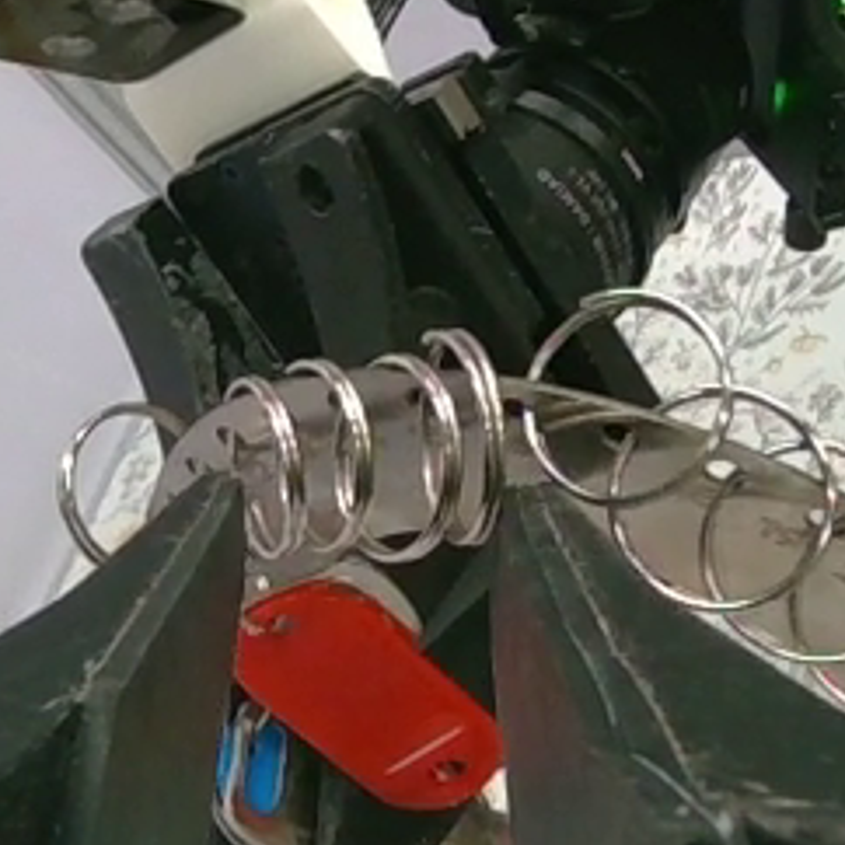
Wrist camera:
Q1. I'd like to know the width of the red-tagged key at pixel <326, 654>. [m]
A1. 0.020 metres

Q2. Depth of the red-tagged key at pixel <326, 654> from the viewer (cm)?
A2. 18.6 centimetres

